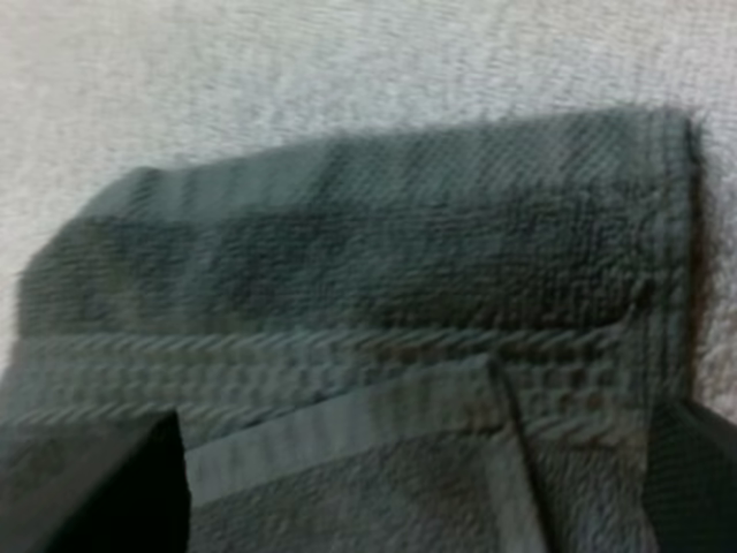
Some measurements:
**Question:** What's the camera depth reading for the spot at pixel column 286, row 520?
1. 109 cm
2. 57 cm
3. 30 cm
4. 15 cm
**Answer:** 4.

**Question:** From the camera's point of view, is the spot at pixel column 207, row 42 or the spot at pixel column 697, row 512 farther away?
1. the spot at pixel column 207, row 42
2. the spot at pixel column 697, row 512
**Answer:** 1.

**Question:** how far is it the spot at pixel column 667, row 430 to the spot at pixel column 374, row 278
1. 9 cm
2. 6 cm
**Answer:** 1.

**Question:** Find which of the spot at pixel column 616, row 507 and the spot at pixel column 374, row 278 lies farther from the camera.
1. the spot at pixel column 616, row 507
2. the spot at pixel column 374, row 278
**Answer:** 2.

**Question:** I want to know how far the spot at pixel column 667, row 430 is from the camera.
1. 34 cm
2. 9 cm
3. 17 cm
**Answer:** 2.

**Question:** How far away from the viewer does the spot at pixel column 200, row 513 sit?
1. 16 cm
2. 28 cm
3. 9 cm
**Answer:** 1.

